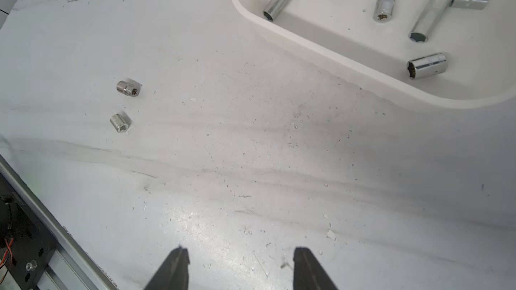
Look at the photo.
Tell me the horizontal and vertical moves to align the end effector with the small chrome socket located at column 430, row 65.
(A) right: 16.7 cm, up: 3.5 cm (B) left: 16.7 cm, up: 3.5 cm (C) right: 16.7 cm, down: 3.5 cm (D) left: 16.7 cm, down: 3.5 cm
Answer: (A) right: 16.7 cm, up: 3.5 cm
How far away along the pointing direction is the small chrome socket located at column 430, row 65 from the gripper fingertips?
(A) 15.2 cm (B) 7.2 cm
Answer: (A) 15.2 cm
